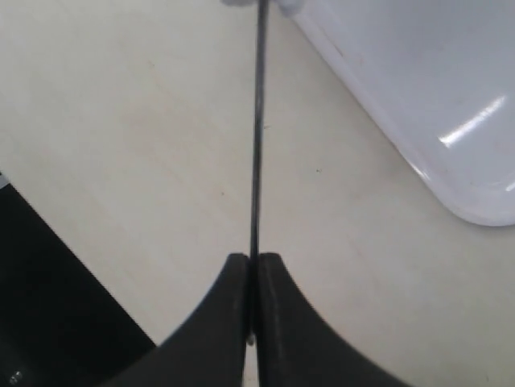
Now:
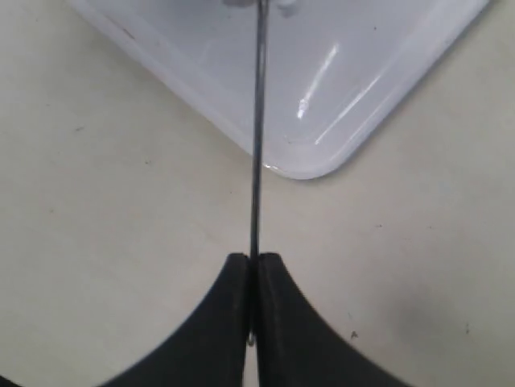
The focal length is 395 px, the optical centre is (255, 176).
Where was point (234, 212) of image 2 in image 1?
[391, 238]
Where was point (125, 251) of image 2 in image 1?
[276, 248]
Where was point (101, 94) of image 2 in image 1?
[296, 100]
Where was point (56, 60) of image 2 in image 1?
[265, 62]
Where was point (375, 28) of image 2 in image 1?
out of view
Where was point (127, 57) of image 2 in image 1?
[329, 70]
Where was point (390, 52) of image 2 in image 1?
out of view
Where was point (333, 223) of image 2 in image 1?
[497, 278]
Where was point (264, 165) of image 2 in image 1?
[439, 200]
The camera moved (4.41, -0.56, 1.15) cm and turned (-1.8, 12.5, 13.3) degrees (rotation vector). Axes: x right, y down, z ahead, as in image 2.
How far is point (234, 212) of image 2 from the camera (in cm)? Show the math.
Same point in image 1: (391, 238)
Lens distortion: small
With the camera's turn undone = (391, 238) rotated by (1.8, -12.5, -13.3) degrees = (309, 201)
Parallax in x = 309 - 234 = 75 px
Pixels from centre = 309 - 255 = 54 px
Depth = (focal length * move right - pixels from centre * move ahead) / parallax = (395 * 4.41 - 54 * 1.15) / 75 = (1741.95 - 62.1) / 75 = 1679.85 / 75 = 22.4 cm
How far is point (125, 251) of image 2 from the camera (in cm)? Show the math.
Same point in image 1: (276, 248)
Lens distortion: small
With the camera's turn undone = (276, 248) rotated by (1.8, -12.5, -13.3) degrees = (205, 239)
Parallax in x = 205 - 125 = 80 px
Pixels from centre = 205 - 255 = -50 px
Depth = (focal length * move right - pixels from centre * move ahead) / parallax = (395 * 4.41 - (-50) * 1.15) / 80 = (1741.95 - (-57.5)) / 80 = 1799.45 / 80 = 22.5 cm
